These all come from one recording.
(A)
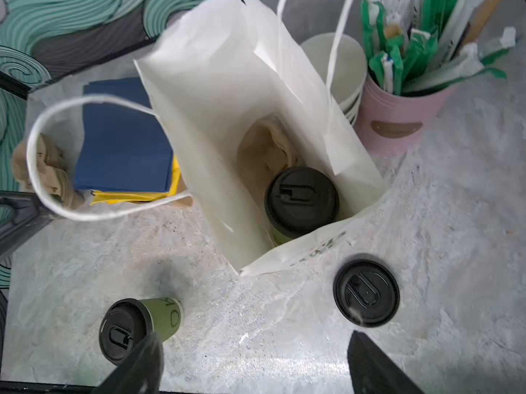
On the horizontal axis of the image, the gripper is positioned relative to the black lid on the left.
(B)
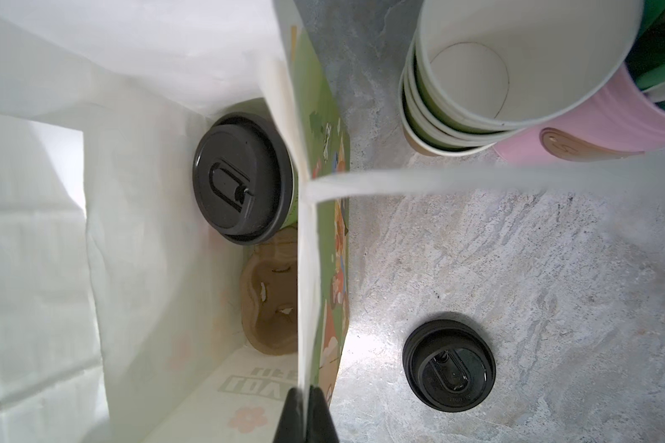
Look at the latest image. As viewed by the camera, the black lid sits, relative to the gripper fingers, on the right.
